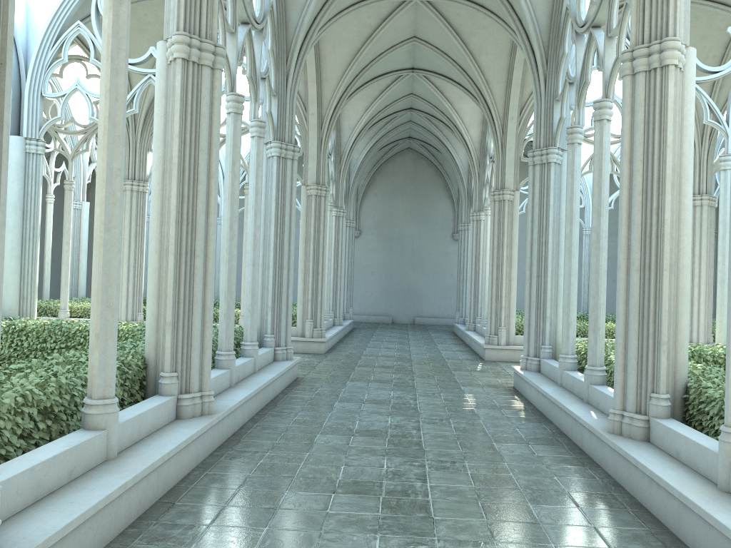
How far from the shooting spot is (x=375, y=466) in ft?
19.6

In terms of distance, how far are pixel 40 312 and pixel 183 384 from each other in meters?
12.2

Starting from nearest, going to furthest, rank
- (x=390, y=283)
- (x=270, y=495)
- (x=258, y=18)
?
(x=270, y=495) < (x=258, y=18) < (x=390, y=283)

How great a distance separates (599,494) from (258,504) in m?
2.86

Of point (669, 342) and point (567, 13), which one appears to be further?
point (567, 13)

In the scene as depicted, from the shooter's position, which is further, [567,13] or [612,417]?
[567,13]

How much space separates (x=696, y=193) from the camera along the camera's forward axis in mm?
14956

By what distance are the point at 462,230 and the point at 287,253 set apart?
44.1 feet

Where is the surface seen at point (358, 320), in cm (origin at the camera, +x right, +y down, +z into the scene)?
(-30, 204, 2799)

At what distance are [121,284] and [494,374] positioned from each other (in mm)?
9313

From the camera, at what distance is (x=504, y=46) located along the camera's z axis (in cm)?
1421

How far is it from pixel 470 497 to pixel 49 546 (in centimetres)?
315

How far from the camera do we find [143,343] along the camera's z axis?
7.95 m

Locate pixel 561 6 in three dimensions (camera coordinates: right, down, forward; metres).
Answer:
(3.12, -4.27, 10.09)

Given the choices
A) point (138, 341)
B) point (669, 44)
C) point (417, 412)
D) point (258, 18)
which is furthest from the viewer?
point (258, 18)

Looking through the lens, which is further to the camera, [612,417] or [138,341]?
[138,341]

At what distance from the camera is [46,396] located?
4.60 metres

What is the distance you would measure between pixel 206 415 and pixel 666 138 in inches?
201

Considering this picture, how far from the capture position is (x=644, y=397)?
19.3 ft

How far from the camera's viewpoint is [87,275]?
94.8ft

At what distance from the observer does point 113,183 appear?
15.4ft

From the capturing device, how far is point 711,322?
49.2 ft

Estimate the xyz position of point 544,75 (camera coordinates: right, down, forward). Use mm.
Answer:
(2992, -3327, 10594)
